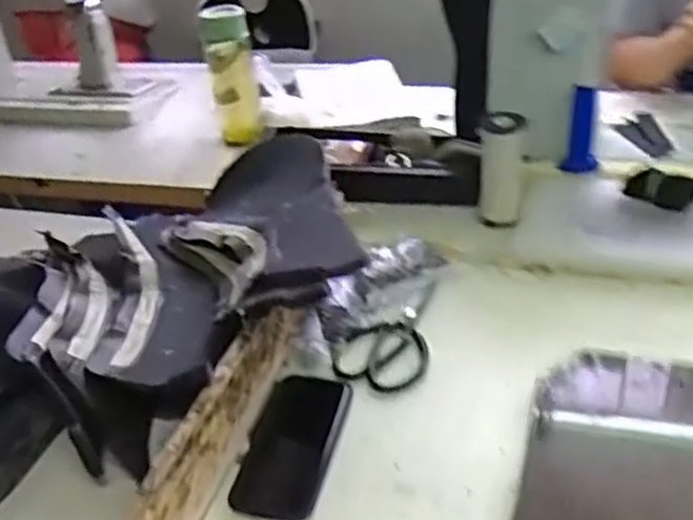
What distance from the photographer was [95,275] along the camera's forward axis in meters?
0.901

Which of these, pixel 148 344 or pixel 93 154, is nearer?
pixel 148 344

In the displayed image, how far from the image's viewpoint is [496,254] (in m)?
0.970

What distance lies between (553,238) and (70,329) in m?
0.595

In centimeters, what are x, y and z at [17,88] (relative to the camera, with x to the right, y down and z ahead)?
(-79.0, -41.2, 181.8)

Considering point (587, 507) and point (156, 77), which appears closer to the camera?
point (587, 507)

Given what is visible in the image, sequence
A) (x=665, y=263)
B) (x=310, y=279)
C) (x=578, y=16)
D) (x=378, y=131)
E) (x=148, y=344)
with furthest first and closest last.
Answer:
(x=378, y=131)
(x=578, y=16)
(x=665, y=263)
(x=148, y=344)
(x=310, y=279)

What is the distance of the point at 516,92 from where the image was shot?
109.9cm

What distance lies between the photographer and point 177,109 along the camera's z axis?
1.511 metres

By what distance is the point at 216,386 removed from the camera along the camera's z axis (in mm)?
705

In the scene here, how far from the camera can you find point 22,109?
1571 millimetres

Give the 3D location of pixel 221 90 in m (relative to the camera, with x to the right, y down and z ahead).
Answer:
(-0.206, -0.278, 1.245)

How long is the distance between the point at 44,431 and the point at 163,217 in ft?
1.203

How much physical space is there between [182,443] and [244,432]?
0.110 meters

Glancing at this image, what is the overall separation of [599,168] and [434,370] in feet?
1.519

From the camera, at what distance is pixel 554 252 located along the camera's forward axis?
3.169ft

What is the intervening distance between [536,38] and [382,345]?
1.666 feet

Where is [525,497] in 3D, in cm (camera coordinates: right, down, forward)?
(15.5, 20.6, 65.8)

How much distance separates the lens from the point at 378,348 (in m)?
0.847

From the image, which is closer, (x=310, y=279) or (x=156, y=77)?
(x=310, y=279)

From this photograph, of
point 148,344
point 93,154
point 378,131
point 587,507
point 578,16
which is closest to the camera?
point 587,507

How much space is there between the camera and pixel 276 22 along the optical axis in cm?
224.8

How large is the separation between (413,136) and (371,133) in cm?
6.7
